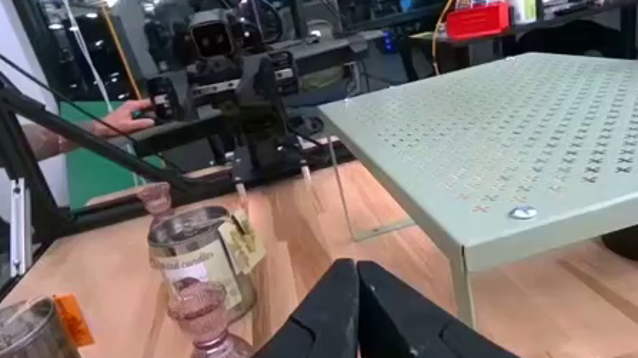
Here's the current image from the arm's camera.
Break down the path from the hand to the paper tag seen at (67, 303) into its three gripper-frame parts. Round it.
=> For the jaws to reach the paper tag seen at (67, 303), they need to travel 0.20 metres left, 0.15 metres down and 0.21 metres forward.
